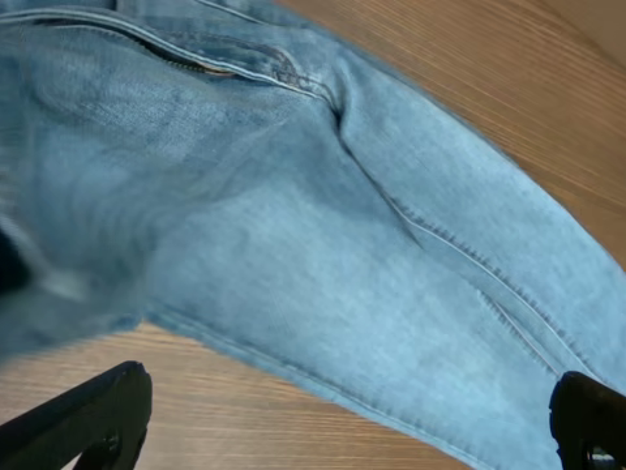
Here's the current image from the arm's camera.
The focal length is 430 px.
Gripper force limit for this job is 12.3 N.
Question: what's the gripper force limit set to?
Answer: 12.3 N

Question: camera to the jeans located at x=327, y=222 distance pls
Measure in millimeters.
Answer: Roughly 363 millimeters.

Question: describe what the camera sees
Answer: Light blue denim jeans are spread over a brown wood-grain surface, with black gripper fingers showing at the lower left and right corners and the left side of the fabric blurred.

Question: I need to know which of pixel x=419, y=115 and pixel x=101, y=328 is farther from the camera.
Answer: I think pixel x=419, y=115.

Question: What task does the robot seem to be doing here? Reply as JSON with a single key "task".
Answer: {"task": "handling a pair of jeans, possibly folding or flattening them"}

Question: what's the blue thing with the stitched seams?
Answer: a pair of jeans

